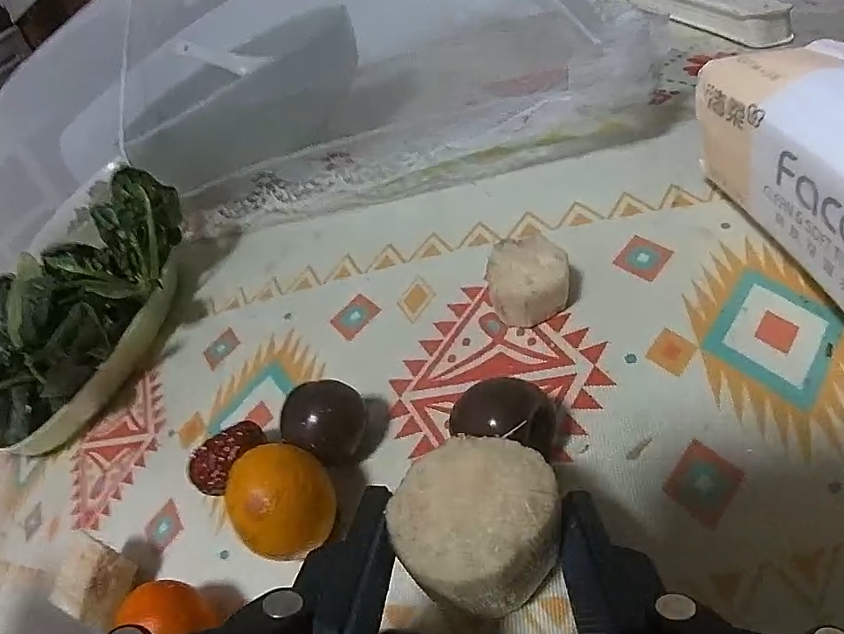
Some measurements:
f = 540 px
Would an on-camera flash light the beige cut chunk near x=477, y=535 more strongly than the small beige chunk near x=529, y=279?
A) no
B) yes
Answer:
B) yes
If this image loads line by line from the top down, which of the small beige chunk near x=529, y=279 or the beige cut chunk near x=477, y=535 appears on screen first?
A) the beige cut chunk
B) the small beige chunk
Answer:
B) the small beige chunk
